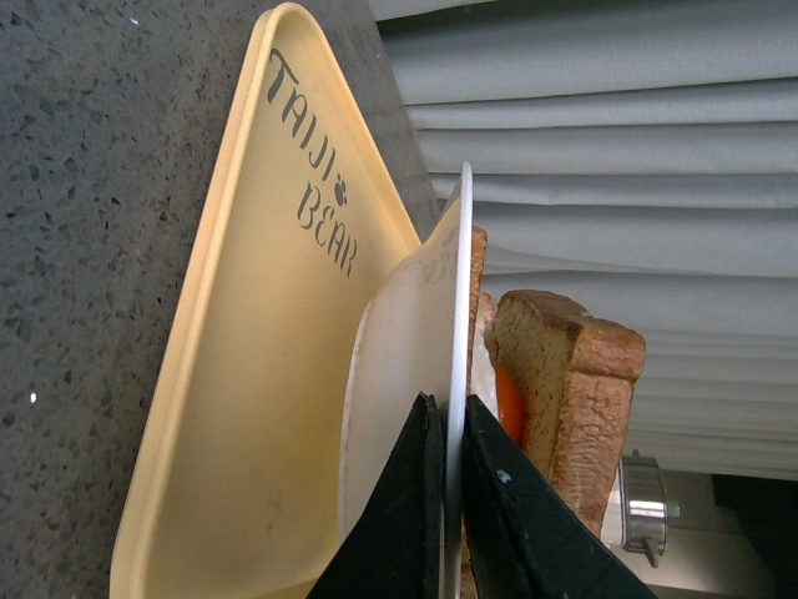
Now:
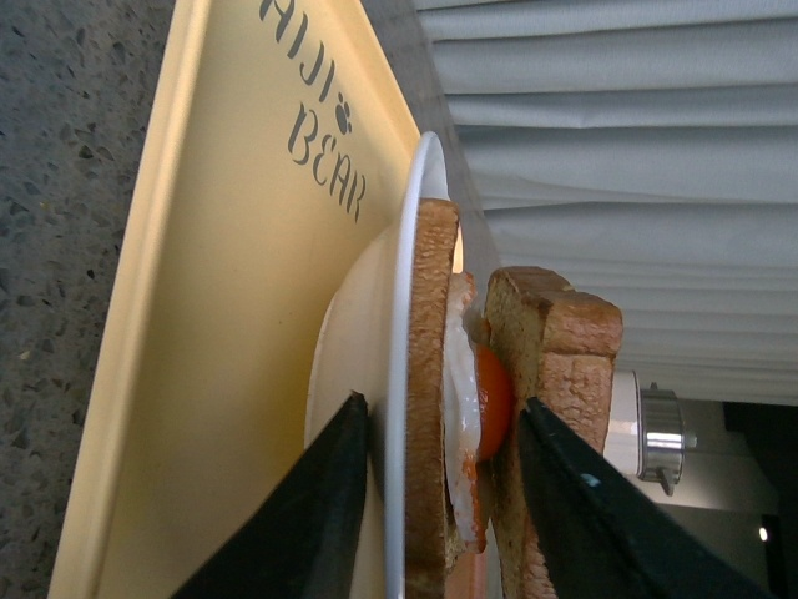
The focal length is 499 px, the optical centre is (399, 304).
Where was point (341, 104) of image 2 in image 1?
[339, 182]
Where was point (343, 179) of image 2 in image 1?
[339, 241]
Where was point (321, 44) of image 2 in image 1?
[325, 136]
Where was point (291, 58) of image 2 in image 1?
[302, 148]
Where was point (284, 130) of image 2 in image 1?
[295, 202]
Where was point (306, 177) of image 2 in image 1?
[309, 239]
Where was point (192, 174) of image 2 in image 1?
[229, 233]
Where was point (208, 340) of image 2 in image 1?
[232, 358]
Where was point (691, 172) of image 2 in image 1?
[648, 246]
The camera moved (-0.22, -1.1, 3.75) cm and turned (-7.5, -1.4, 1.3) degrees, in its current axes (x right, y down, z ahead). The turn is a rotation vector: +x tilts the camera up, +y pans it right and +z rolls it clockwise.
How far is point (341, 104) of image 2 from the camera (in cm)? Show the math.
In image 1: (339, 182)
Lens distortion: small
Corrected for the turn = (339, 182) rotated by (7.5, 1.4, -1.3) degrees = (345, 112)
Parallax in y = 112 - 104 = 8 px, too small to triangulate
Estimated depth: about 19.4 cm
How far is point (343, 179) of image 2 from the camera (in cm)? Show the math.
In image 1: (339, 241)
Lens distortion: small
Corrected for the turn = (339, 241) rotated by (7.5, 1.4, -1.3) degrees = (348, 175)
Parallax in x = 348 - 343 = 5 px, too small to triangulate
Estimated depth: about 19.7 cm
